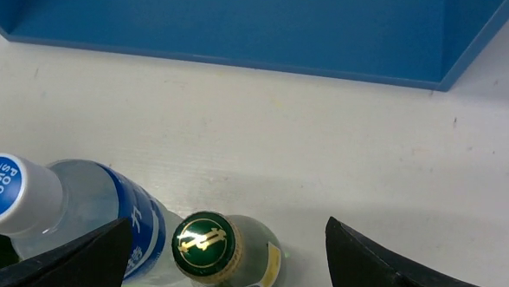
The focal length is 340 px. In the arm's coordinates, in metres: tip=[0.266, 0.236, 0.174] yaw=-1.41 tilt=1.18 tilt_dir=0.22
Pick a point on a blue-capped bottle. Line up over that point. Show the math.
Blue-capped bottle: at (59, 210)
Spot straight below the gripper: (226, 228)
Error right in the picture ~ -0.067 m
Error up in the picture ~ 0.006 m
Picture right, in the arm's axes = (cos(yaw), sin(yaw)) = (cos(-1.41), sin(-1.41)) = (0.160, -0.987)
Picture up, in the arm's axes = (-sin(yaw), cos(yaw)) = (0.987, 0.160)
Move = error right * picture right + error up * picture up = -0.067 * (0.160, -0.987) + 0.006 * (0.987, 0.160) = (-0.005, 0.067) m
Goal = tip + move = (0.266, 0.236) + (-0.005, 0.067) = (0.261, 0.303) m
Distance to move = sqrt((-0.005)**2 + 0.067**2) = 0.067 m
Lined up already (within 0.02 m)? 0.067 >= 0.02, so no
